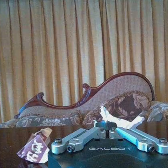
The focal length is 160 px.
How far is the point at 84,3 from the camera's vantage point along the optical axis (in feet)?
7.94

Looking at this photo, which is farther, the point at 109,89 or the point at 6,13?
the point at 6,13

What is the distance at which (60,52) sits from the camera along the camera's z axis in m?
2.47

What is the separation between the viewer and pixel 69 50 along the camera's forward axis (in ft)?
8.07

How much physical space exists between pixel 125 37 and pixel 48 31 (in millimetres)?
1201

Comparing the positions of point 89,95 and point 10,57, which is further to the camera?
point 10,57

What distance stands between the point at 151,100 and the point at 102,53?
42.04 inches

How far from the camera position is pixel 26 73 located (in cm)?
254.9

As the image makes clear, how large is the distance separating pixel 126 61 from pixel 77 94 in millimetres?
927

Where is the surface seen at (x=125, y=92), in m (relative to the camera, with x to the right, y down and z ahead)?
(0.438, 0.090, 1.606)

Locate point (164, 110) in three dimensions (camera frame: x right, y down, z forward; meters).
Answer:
(0.699, 0.226, 1.287)

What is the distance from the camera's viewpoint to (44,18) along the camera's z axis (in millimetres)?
2494

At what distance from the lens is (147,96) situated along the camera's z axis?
1.61 meters

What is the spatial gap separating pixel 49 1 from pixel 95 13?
740 mm

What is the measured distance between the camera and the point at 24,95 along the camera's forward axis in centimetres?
257.4

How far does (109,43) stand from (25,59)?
4.375 feet

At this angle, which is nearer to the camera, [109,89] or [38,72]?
[109,89]

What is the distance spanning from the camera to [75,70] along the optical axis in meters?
2.46

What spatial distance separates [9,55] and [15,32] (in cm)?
36.7

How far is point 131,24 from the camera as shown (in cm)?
238.0

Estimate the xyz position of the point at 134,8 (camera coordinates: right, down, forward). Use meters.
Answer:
(0.777, -1.152, 2.368)
